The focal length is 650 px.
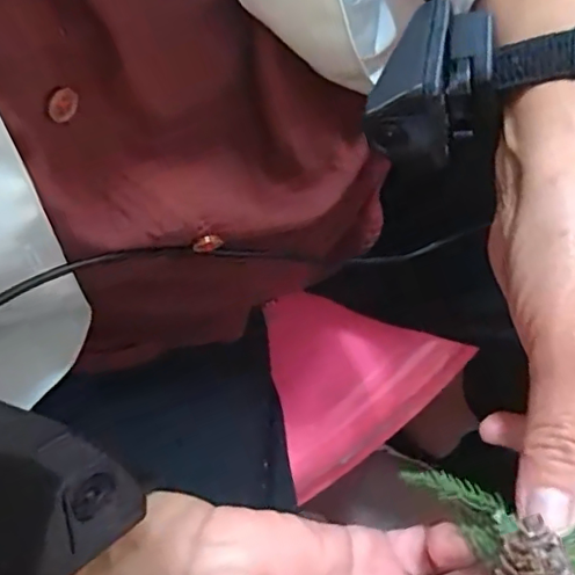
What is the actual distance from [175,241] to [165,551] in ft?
0.400

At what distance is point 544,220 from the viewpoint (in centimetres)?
19.1

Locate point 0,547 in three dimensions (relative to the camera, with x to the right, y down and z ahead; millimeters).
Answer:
(-68, 63, 161)

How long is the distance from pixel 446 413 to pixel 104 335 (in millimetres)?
419

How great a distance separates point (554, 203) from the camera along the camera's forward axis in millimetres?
192

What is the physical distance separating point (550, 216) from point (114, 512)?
0.479ft

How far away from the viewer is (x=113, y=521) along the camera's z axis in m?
0.159

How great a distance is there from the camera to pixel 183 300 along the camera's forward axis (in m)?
0.322

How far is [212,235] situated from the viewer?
268 mm

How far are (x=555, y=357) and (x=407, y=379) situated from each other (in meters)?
0.272

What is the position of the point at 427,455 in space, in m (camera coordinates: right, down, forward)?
(0.146, 0.174, 0.653)

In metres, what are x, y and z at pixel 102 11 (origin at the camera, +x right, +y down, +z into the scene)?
(-0.057, -0.087, 0.217)

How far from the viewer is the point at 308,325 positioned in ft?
1.530

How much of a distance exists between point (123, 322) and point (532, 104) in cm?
20.7

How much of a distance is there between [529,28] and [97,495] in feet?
0.706

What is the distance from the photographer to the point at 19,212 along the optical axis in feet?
0.775

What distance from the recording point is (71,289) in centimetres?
28.0

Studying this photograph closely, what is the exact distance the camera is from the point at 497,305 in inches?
16.83
